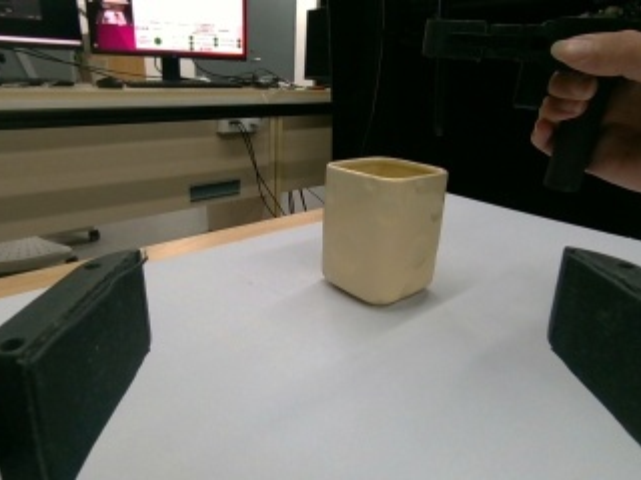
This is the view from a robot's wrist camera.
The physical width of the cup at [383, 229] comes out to 0.10 m.
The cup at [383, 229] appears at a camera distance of 0.33 m.
